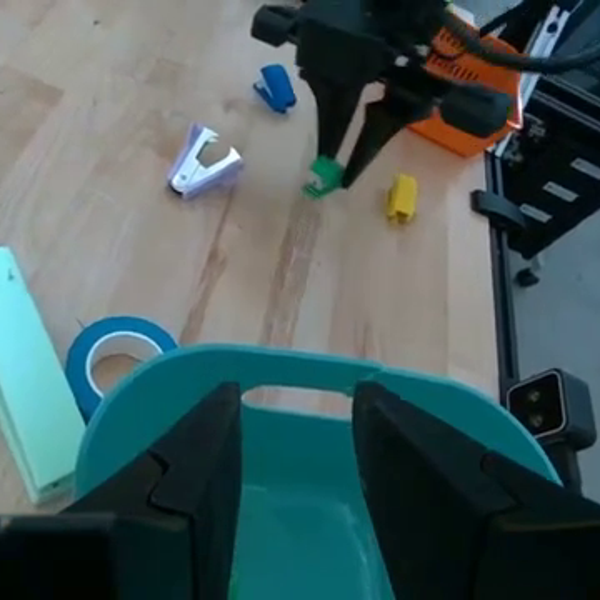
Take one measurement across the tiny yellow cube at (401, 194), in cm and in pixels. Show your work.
Actual span ≈ 4.2 cm
Edge pixels: (401, 174), (401, 224)
Apparent span = 224 - 174 = 50 px
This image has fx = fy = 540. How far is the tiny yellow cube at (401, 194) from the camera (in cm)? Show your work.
Distance = focal length × actual span / apparent span = 540 × 4.2 / 50 = 45.4 cm
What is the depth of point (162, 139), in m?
0.405
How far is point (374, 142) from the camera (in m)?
0.365
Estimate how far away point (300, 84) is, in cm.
50.2
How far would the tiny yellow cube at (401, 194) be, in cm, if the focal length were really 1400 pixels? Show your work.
Distance = focal length × actual span / apparent span = 1400 × 4.2 / 50 = 117.6 cm
